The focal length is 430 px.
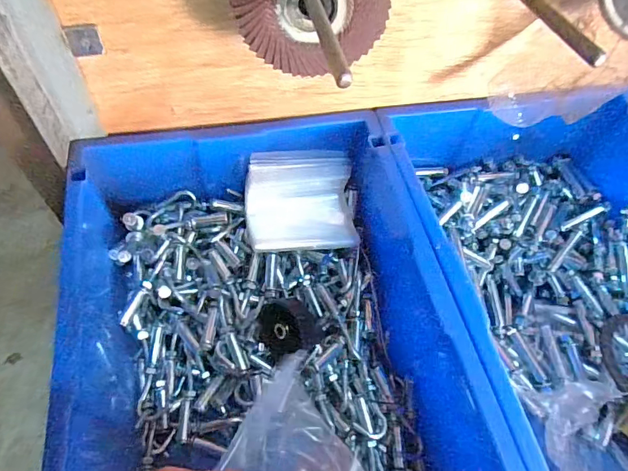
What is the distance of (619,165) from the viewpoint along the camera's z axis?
51.2 cm

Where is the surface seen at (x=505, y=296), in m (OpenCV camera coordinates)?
(0.223, 0.071, 0.512)

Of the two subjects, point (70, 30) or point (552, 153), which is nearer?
point (70, 30)

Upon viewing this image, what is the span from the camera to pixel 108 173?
40.7cm

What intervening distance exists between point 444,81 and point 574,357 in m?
0.312

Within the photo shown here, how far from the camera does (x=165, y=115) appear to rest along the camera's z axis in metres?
0.399

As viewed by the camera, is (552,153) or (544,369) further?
(552,153)

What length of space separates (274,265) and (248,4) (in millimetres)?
240

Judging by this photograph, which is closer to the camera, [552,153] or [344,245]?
[344,245]

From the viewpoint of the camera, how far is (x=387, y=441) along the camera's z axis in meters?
0.399

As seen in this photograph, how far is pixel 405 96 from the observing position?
1.434 feet

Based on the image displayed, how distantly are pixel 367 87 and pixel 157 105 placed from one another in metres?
0.194

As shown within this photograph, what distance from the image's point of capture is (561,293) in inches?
19.75

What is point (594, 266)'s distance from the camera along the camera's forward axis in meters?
0.489

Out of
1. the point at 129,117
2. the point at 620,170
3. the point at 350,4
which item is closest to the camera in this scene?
the point at 350,4

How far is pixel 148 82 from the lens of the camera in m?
0.368

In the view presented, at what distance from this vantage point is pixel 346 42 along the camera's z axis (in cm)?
29.9

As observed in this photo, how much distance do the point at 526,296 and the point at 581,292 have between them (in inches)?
2.22

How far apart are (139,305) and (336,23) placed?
0.304 meters

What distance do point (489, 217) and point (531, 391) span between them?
189mm

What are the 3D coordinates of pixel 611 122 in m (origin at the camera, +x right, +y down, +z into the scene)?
(0.341, -0.130, 0.507)

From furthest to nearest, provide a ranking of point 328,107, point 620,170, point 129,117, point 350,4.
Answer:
point 620,170
point 328,107
point 129,117
point 350,4

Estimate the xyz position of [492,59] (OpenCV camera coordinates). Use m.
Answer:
(0.173, -0.172, 0.428)
